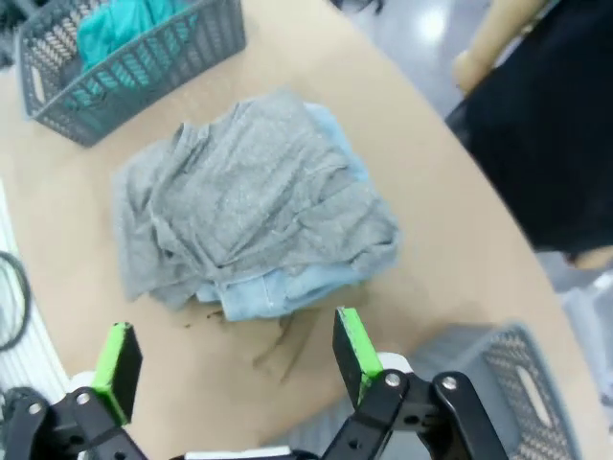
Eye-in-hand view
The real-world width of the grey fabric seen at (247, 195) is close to 152 mm.
